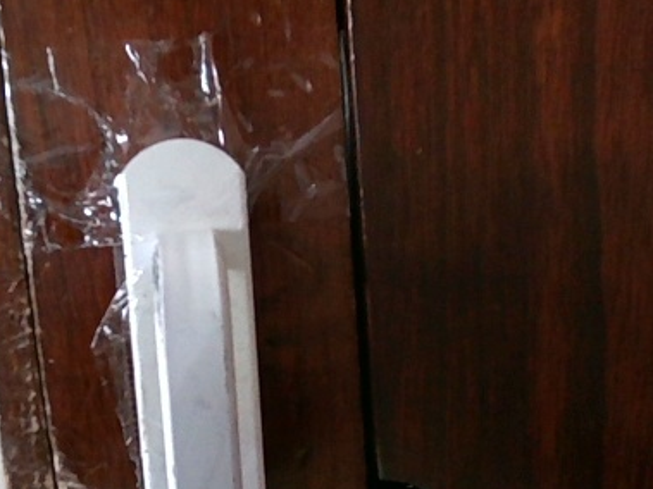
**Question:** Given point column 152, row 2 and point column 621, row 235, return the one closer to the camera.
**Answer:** Point column 152, row 2

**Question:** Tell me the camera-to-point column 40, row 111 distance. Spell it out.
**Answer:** Sixteen centimetres

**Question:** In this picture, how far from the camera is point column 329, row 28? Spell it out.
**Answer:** Seventeen centimetres

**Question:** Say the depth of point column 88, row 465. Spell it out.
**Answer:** Sixteen centimetres

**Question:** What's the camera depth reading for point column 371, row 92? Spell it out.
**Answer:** Seventeen centimetres

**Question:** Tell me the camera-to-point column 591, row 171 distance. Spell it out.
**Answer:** Eighteen centimetres

